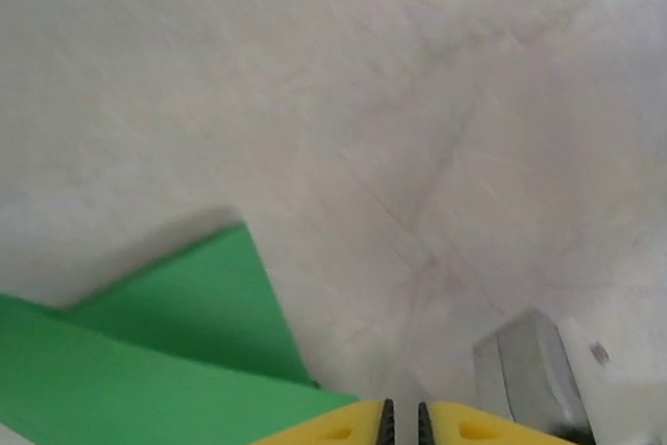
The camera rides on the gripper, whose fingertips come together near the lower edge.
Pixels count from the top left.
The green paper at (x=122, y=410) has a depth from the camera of 14 cm.
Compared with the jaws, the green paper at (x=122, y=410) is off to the left.
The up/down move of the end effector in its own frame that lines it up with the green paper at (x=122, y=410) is 3 cm down.
